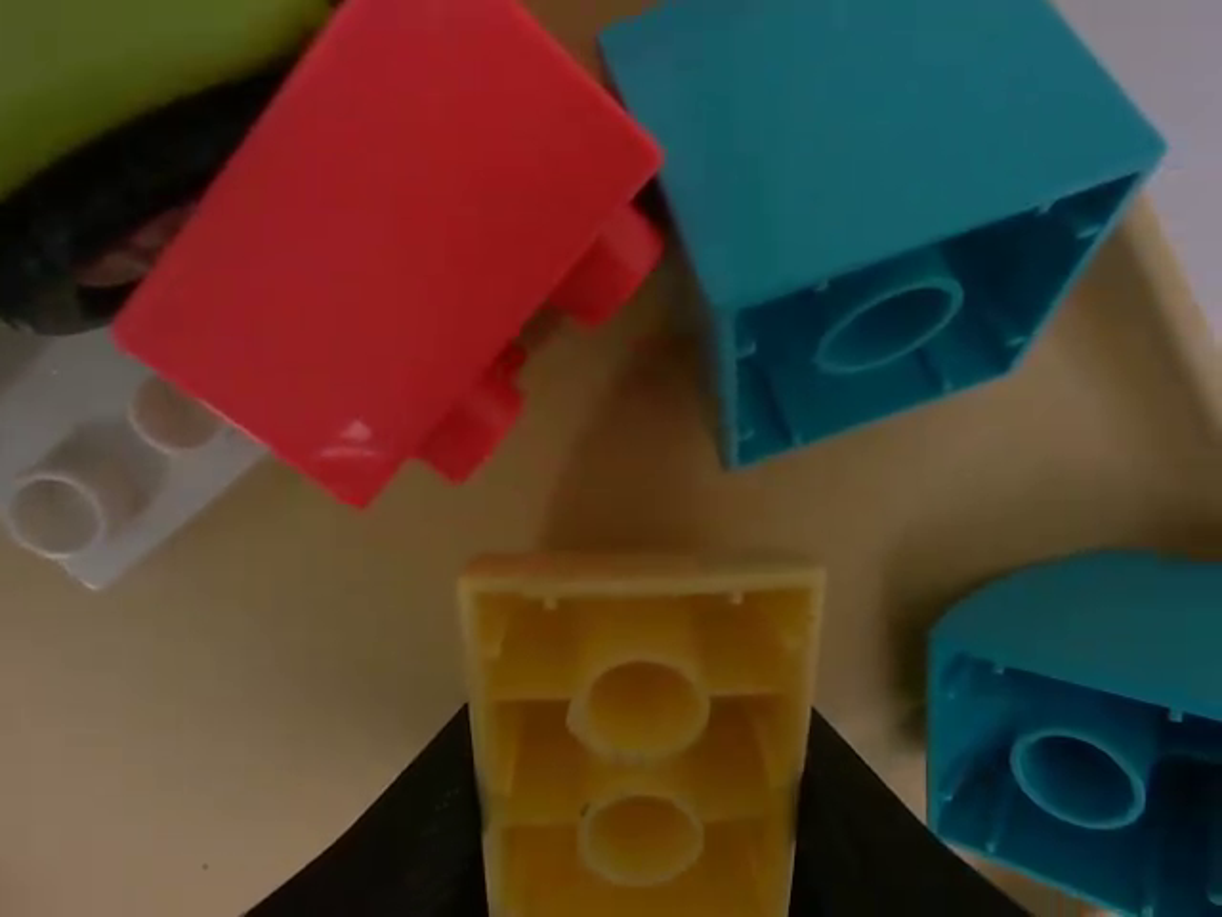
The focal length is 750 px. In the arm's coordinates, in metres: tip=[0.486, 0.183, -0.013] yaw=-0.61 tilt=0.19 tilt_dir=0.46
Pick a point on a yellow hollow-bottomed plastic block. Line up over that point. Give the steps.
Yellow hollow-bottomed plastic block: pixel (638, 763)
Spot straight below the gripper: (631, 736)
Error right in the picture: about -0.001 m
Error up in the picture: about 0.010 m (as if seen from straight overhead; perspective puts the point's pixel below the landing spot)
Picture right, in the arm's axes = (cos(yaw), sin(yaw)) = (cos(-0.61), sin(-0.61)) = (0.820, -0.573)
Picture up, in the arm's axes = (-sin(yaw), cos(yaw)) = (0.573, 0.820)
Move = error right * picture right + error up * picture up = -0.001 * (0.820, -0.573) + 0.010 * (0.573, 0.820) = (0.005, 0.009) m
New position = tip + move = (0.486, 0.183) + (0.005, 0.009) = (0.491, 0.192) m
Length of the move = sqrt(0.005^2 + 0.009^2) = 0.010 m
Lined up already (within 0.02 m)? 0.010 < 0.02, so yes
